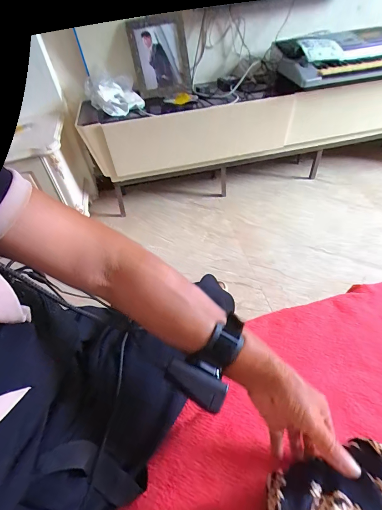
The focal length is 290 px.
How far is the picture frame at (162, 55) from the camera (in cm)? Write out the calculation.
Endpoints: (152, 14), (165, 98)
Physical size: about 37.7 cm
Size in the image = sqrt((165 - 152)^2 + (98 - 14)^2) = 85 px
Distance = focal length * physical size / size in the image = 290 * 37.7 / 85 = 128.6 cm
